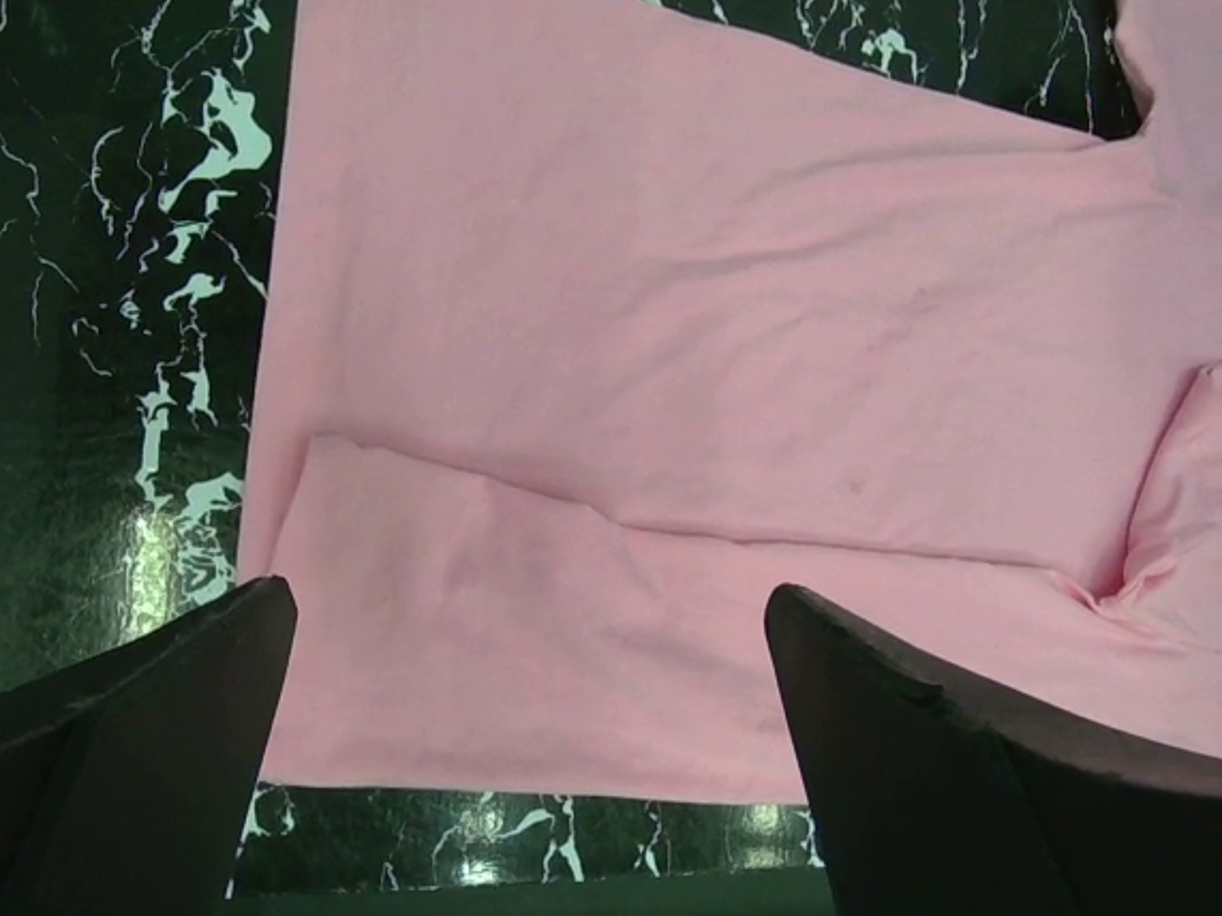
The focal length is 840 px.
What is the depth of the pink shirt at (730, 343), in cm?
37.2
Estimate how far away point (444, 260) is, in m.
0.335
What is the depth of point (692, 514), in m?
0.361
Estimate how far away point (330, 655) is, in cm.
32.0
